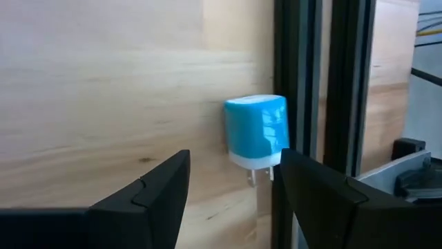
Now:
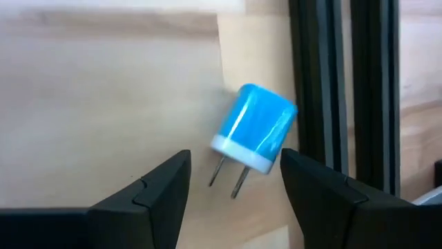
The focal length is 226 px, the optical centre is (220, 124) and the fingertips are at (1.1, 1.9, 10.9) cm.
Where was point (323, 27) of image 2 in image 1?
out of view
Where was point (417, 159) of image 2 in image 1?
[379, 135]
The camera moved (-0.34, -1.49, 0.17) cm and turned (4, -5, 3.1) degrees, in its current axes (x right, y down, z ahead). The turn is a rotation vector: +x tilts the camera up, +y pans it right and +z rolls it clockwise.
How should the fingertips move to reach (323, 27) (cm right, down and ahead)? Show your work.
Same point in image 1: out of view, so can't triangulate
Depth ≈ 13.0 cm
Right of the camera = (x - centre x) × depth / focal length = (323 - 220) × 13.0 / 226 = 5.9 cm
Down from the camera = (y - centre y) × depth / focal length = (27 - 124) × 13.0 / 226 = -5.6 cm
From the fingertips = (right, down, depth) - fingertips = (5.9, -5.6, 13.0) - (1.1, 1.9, 10.9) = (4.8, -7.5, 2.1) cm
Between the fingers? no
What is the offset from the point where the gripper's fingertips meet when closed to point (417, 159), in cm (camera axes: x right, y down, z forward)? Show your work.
Same point in image 1: (379, 135)
Lens distortion: small
Without the rotation = (379, 135) rotated by (-4, 5, -3.1) degrees = (412, 142)
Shift in y = 142 - 159 = -17 px
Pixels from centre = 142 - 124 = 18 px
Depth = (focal length × move down - pixels from centre × move ahead) / shift = (226 × (-1.49) - 18 × 0.17) / (-17) = (-336.74 - 3.06) / (-17) = -339.8 / (-17) = 20.0 cm
Right of the camera ≈ 17.7 cm
Down from the camera ≈ 3.2 cm
From the fingertips = (right, down, depth) - fingertips = (17.7, 3.2, 20.0) - (1.1, 1.9, 10.9) = (16.6, 1.3, 9.1) cm
Between the fingers? no
